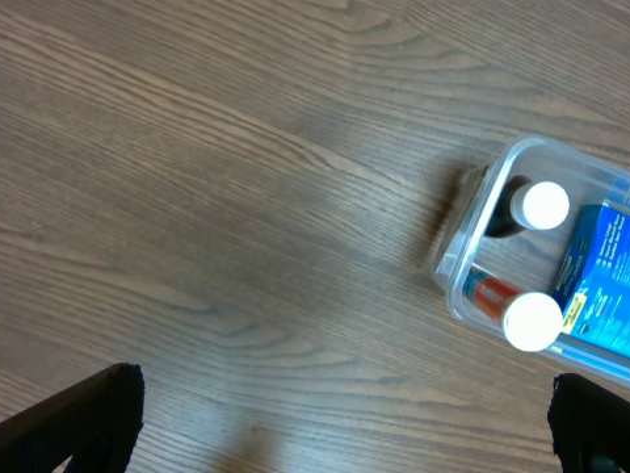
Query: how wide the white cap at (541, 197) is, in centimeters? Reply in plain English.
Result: Around 3.4 centimeters, I'd say.
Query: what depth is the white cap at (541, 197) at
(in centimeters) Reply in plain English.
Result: Somewhere near 26.0 centimeters.
